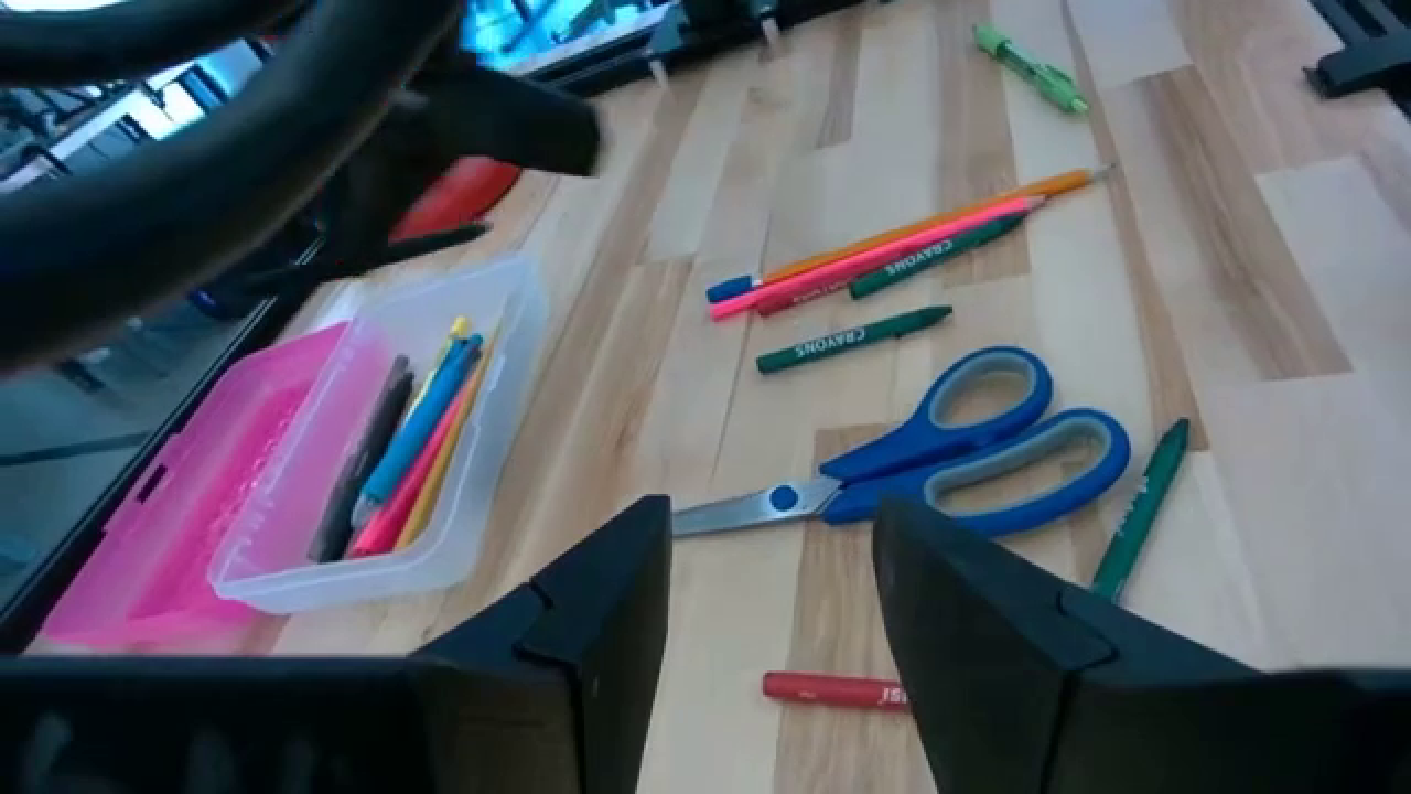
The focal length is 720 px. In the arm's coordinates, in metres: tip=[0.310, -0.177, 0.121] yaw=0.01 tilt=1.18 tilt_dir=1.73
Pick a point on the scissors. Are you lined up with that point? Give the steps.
Scissors: pixel (949, 451)
Spot straight below the gripper: below the picture
Error right in the picture ≈ 0.036 m
Error up in the picture ≈ 0.107 m
Picture right, in the arm's axes = (cos(yaw), sin(yaw)) = (cos(0.01), sin(0.01)) = (1.000, 0.010)
Picture up, in the arm's axes = (-sin(yaw), cos(yaw)) = (-0.010, 1.000)
Move = error right * picture right + error up * picture up = 0.036 * (1.000, 0.010) + 0.107 * (-0.010, 1.000) = (0.035, 0.107) m
Goal = tip + move = (0.310, -0.177) + (0.035, 0.107) = (0.345, -0.070) m
Length of the move = sqrt(0.035^2 + 0.107^2) = 0.113 m
Lined up (within 0.02 m)? 0.113 >= 0.02, so no
